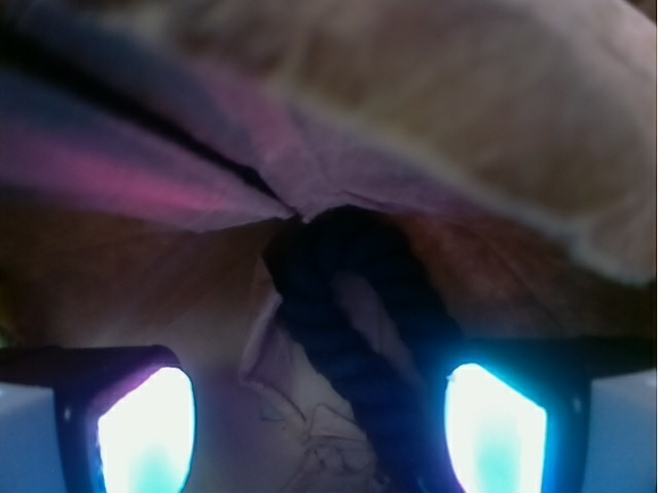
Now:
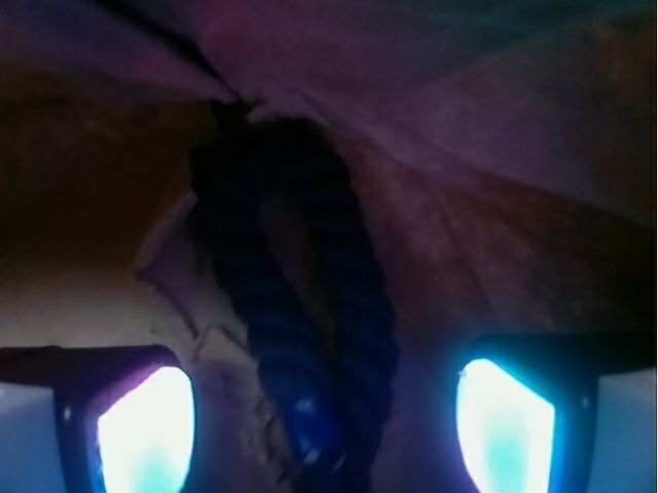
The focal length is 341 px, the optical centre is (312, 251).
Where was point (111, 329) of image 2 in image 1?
[228, 426]
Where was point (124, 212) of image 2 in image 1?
[213, 316]
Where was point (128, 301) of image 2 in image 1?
[237, 398]
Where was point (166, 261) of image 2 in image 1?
[264, 356]
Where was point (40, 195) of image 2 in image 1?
[134, 317]
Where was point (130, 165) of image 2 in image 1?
[207, 273]
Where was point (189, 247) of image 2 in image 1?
[280, 338]
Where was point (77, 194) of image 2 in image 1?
[167, 309]
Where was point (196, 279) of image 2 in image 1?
[293, 366]
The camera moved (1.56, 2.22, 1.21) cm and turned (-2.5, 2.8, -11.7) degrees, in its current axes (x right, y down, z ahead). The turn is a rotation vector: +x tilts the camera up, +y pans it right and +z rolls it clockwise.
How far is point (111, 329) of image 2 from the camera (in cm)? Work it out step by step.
Same point in image 1: (228, 426)
Lens distortion: too large to triangulate
Depth ≈ 9.6 cm
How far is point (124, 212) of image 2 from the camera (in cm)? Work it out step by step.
Same point in image 1: (213, 316)
Lens distortion: small
Without the rotation = (213, 316) rotated by (2.5, -2.8, 11.7) degrees = (186, 278)
Shift in y = 278 − 212 = 66 px
Pixels from centre = 278 − 251 = 27 px
Depth = (focal length × move down − pixels from centre × move ahead) ÷ shift = (341 × 2.22 − 27 × 1.21) ÷ 66 = (757.02 − 32.67) ÷ 66 = 724.35 ÷ 66 = 11.0 cm
